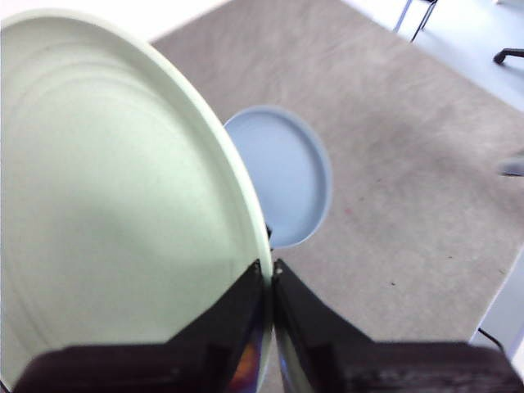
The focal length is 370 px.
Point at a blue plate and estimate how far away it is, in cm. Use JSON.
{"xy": [282, 153], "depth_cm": 51.2}
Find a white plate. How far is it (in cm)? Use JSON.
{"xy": [133, 221], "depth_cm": 15.8}
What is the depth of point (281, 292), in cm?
10.4
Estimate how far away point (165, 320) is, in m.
0.167
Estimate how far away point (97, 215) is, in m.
0.163
